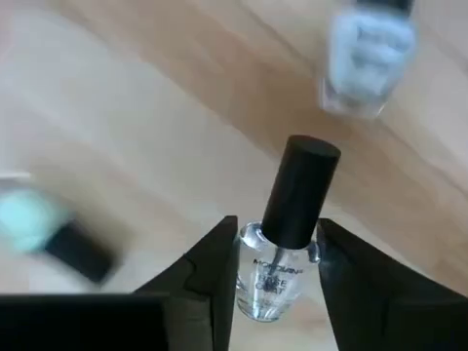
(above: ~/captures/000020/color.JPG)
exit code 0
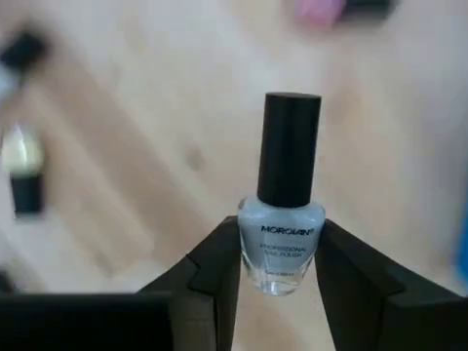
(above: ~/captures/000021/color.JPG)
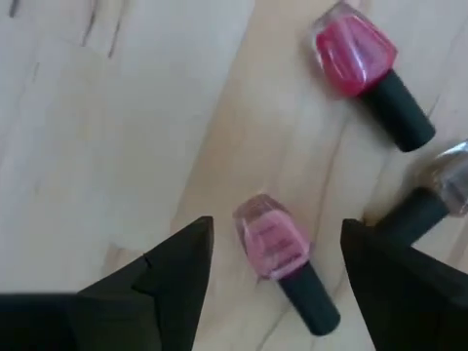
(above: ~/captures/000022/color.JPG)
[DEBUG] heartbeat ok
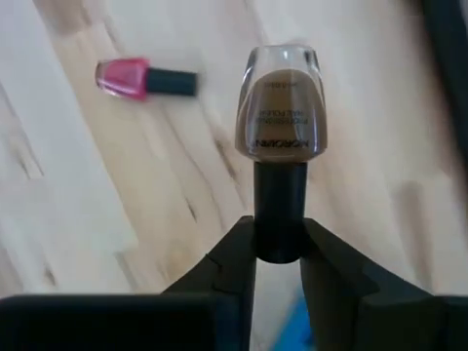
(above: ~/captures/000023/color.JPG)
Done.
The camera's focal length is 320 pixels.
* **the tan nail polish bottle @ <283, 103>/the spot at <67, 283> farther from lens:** The spot at <67, 283>
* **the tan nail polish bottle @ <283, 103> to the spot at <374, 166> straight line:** 156 mm
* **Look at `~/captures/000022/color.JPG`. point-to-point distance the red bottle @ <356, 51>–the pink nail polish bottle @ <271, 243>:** 82 mm
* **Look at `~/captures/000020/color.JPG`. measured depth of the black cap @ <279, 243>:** 88 mm
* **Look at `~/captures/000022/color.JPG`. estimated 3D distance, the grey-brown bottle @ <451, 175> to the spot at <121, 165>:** 139 mm
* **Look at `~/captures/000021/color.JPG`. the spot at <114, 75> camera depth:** 213 mm
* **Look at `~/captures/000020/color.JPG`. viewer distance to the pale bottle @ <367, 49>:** 99 mm
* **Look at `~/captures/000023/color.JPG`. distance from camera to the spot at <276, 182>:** 92 mm
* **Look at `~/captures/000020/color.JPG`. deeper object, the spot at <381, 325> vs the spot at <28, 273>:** The spot at <28, 273>
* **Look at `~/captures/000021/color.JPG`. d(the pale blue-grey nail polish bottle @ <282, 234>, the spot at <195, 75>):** 147 mm
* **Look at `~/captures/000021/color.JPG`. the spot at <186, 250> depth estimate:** 217 mm
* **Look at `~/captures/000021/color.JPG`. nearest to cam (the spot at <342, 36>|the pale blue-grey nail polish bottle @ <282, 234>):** The pale blue-grey nail polish bottle @ <282, 234>
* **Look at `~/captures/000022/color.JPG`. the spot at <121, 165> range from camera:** 133 mm
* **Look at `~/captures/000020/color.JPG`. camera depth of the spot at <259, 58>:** 110 mm
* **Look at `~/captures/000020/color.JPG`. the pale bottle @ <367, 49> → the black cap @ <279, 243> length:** 68 mm
